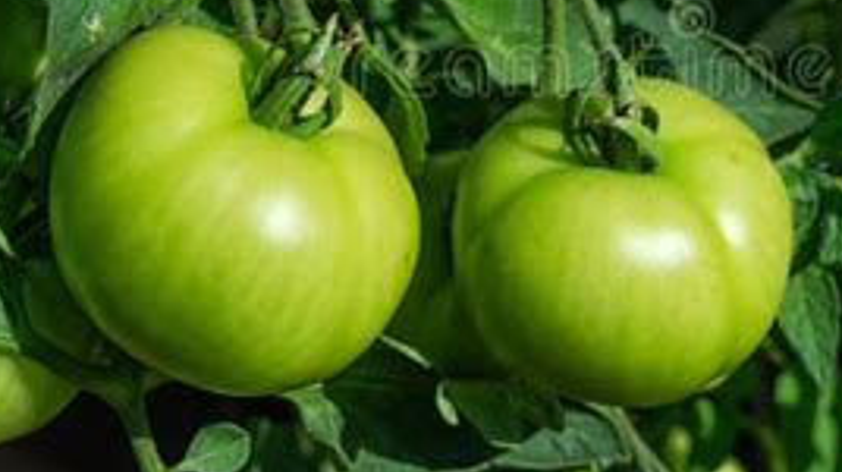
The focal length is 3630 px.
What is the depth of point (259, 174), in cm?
71.8
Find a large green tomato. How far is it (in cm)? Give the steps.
Position in the image: (227, 221)
Edge pixels: (73, 105), (378, 335)
Apparent size = sqrt((378 - 73)^2 + (335 - 105)^2) = 382 px
Real size: about 7.6 cm
Depth = focal length * real size / apparent size = 3630 * 7.6 / 382 = 72.2 cm
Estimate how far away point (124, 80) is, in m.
0.723
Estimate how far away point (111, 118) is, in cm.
72.1
